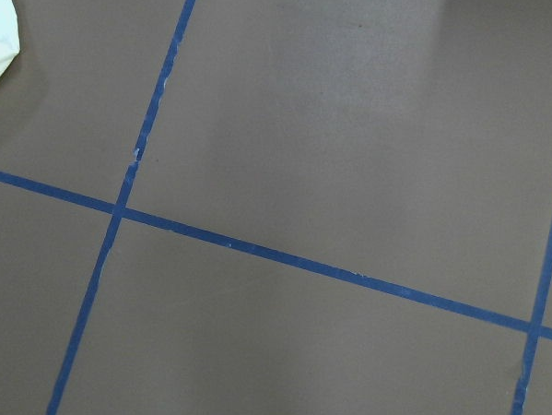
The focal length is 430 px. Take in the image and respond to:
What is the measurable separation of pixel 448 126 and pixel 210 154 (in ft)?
0.76

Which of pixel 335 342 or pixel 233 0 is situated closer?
pixel 335 342

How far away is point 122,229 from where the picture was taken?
407 mm

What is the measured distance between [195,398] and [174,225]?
0.524 feet

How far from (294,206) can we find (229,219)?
0.209 ft

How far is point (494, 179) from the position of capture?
1.335 ft

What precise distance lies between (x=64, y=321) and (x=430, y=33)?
17.73 inches

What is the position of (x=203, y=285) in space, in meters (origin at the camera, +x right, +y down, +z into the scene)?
(-0.068, 0.073, 0.400)

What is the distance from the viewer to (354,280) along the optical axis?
0.40 meters

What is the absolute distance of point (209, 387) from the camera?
0.39 m

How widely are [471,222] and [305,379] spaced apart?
212 millimetres

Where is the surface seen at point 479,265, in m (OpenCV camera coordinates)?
(0.189, 0.053, 0.399)

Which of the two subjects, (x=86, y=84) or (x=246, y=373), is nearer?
(x=246, y=373)

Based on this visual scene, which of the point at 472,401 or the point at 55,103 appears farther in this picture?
the point at 55,103

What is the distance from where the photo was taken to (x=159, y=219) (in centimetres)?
40.7

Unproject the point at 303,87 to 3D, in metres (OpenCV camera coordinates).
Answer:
(0.027, -0.119, 0.420)

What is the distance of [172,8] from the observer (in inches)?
16.98

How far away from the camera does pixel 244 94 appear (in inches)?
16.53

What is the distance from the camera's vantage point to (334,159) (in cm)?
41.1

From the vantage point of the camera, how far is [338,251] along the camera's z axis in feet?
1.32

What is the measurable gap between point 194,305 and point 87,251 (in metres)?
0.12
